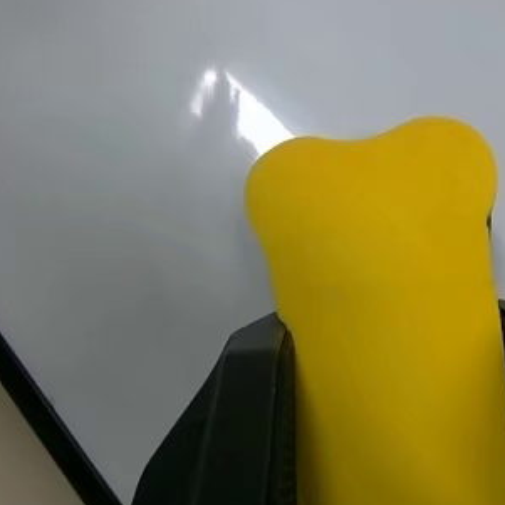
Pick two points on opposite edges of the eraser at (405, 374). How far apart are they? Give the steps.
Actual size: about 2.6 cm
Opposite edges: (298, 386), (503, 364)
Size in the image = sqrt((503 - 298)^2 + (386 - 364)^2) = 206 px
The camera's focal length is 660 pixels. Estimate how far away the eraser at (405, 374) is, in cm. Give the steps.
Distance = focal length * actual size / size in the image = 660 * 2.6 / 206 = 8.3 cm
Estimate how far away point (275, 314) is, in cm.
9.2
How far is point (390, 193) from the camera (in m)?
0.092
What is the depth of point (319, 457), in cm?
8.2
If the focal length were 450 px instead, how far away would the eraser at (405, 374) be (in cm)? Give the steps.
Distance = focal length * actual size / size in the image = 450 * 2.6 / 206 = 5.7 cm
